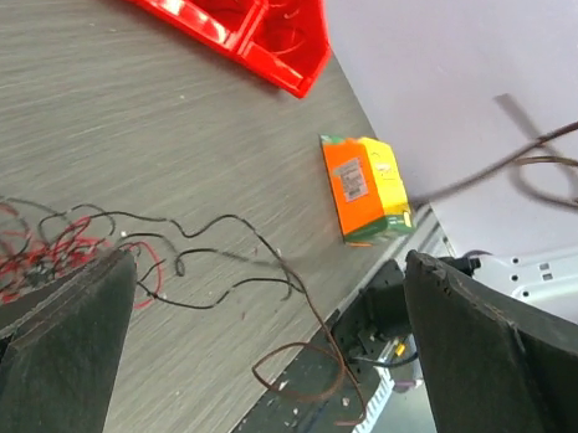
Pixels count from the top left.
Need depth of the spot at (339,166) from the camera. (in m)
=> The depth is 0.642 metres.
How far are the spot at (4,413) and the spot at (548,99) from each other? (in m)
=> It's about 0.788 metres.
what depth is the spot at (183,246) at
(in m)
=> I'd say 0.440 metres.
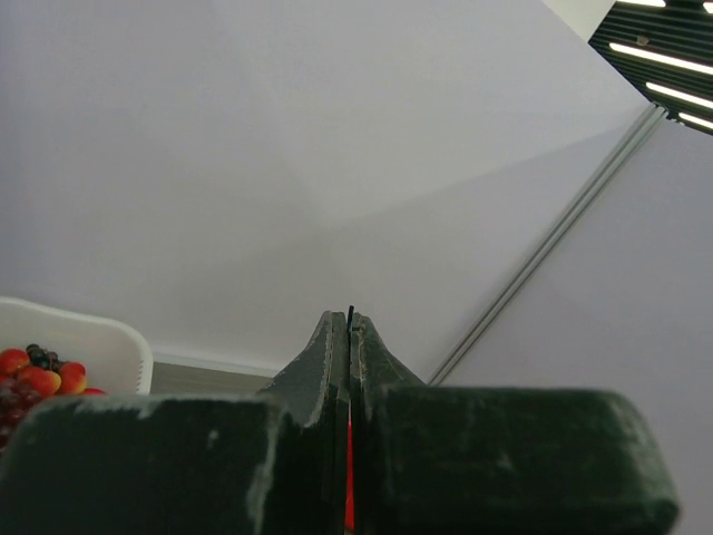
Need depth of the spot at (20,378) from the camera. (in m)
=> The depth is 0.609 metres.
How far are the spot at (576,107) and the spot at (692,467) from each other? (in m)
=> It's about 0.705 metres.
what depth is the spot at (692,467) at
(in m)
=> I'd say 0.760 metres.
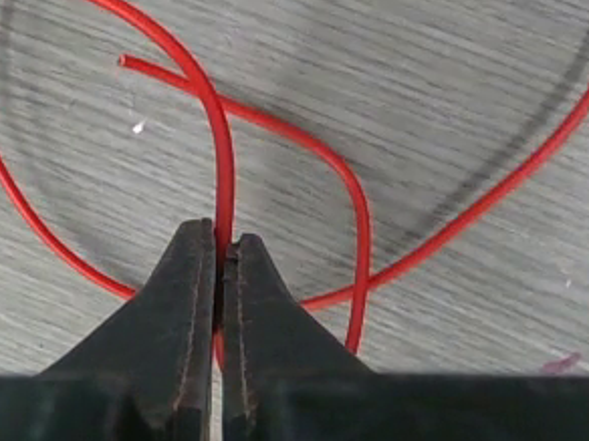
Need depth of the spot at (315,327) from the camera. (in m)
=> The depth is 0.098 metres.
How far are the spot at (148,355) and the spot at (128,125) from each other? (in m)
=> It's about 0.128 metres.
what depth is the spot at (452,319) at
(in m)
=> I'd say 0.210 metres.
